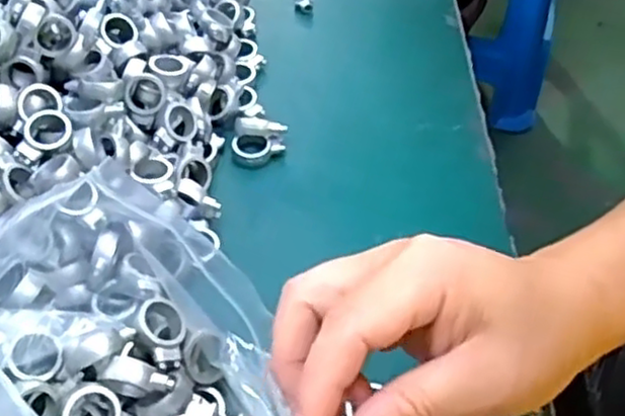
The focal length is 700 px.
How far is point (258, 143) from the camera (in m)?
0.449
